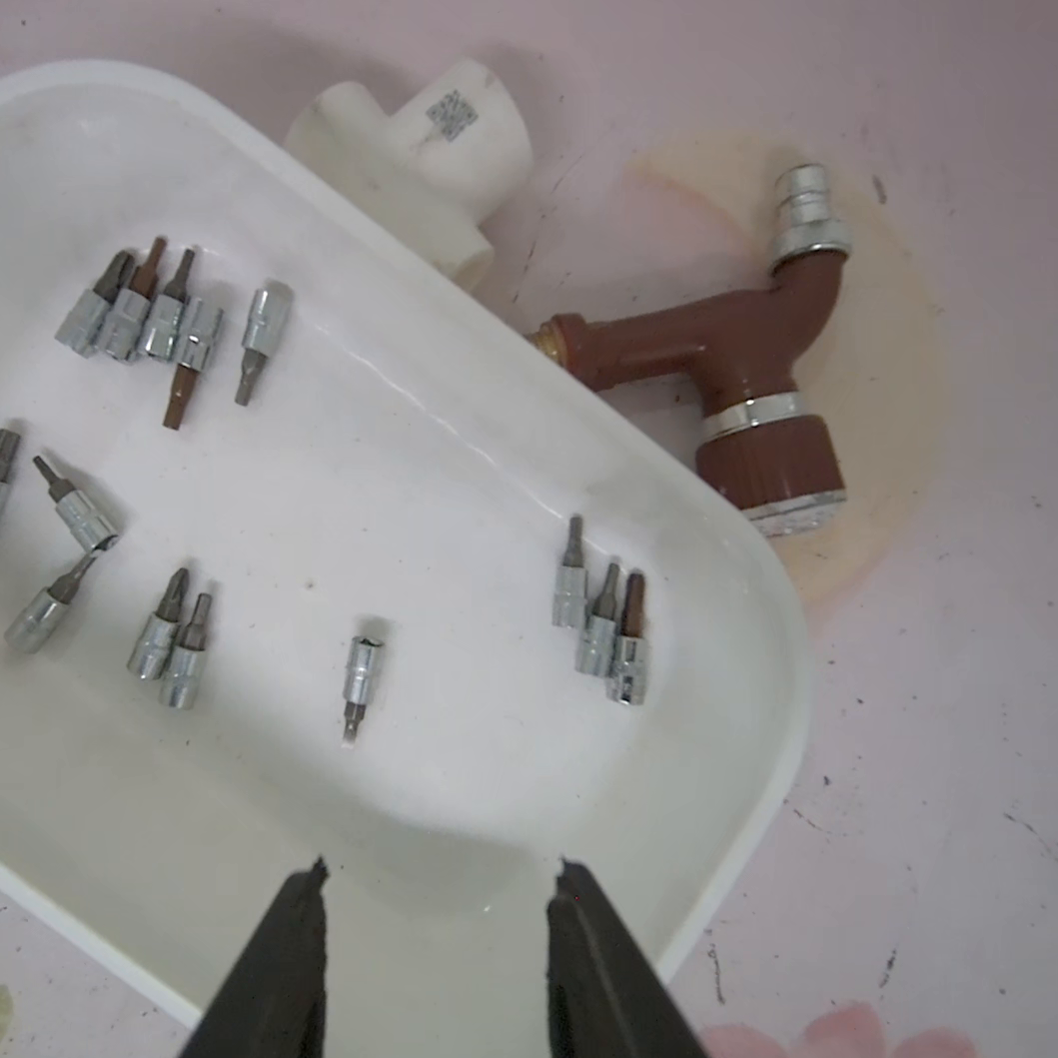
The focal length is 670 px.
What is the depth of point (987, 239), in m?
0.229
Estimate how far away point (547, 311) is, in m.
0.223
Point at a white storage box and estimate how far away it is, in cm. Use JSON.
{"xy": [415, 517], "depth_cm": 21.8}
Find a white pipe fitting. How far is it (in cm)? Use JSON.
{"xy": [437, 164], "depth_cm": 18.5}
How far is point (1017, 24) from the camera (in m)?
0.229
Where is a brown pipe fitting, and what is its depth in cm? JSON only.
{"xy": [726, 350], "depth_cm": 20.1}
